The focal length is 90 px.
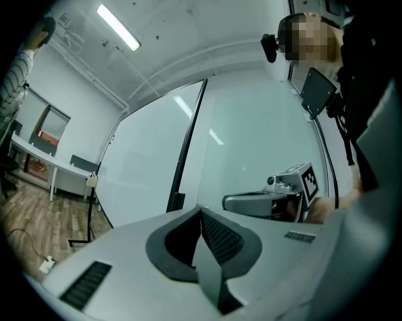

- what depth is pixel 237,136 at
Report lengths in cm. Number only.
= 83.3
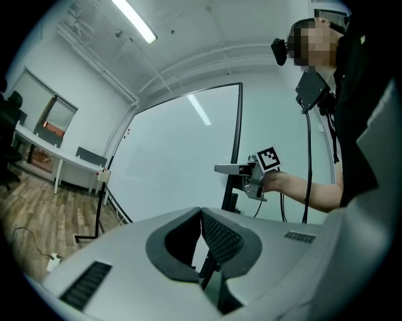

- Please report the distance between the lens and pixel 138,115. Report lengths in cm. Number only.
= 94.1
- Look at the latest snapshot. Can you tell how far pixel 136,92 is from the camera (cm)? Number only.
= 220.7
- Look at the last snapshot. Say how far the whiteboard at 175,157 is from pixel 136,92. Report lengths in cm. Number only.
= 319.5
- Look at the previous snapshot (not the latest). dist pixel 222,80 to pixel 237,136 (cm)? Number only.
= 141.0
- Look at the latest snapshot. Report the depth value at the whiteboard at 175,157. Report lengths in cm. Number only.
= 51.9
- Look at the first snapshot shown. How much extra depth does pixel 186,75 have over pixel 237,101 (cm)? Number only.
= 62.6
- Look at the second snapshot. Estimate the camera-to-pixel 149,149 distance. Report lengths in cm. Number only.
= 62.4
